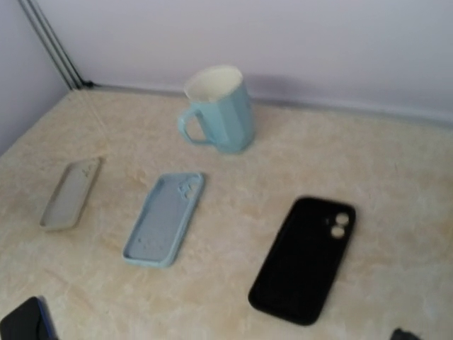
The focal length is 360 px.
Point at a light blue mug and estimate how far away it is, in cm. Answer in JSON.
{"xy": [224, 113], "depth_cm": 47.3}
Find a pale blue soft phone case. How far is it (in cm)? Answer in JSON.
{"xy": [159, 229], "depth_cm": 47.3}
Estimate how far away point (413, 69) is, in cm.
46.3
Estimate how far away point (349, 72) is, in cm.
52.3
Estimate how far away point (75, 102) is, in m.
0.85
